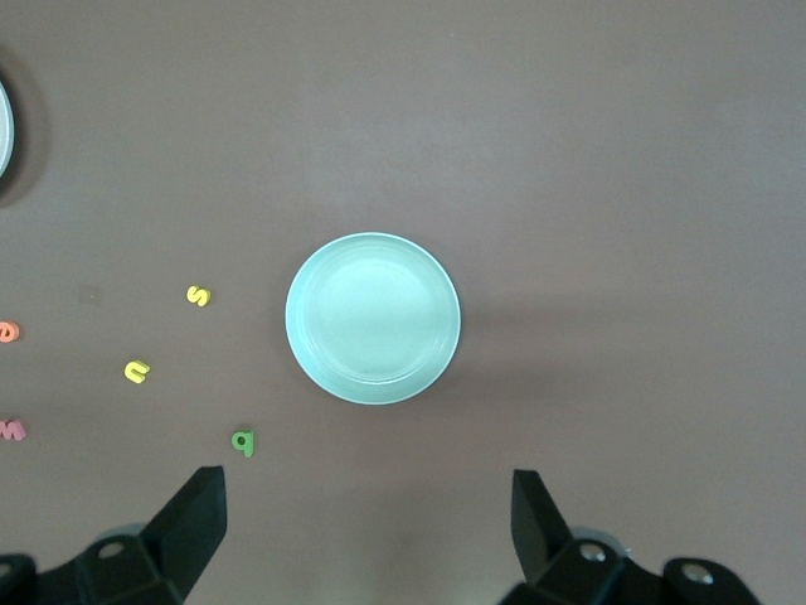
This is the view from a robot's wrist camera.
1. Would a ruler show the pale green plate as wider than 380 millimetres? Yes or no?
no
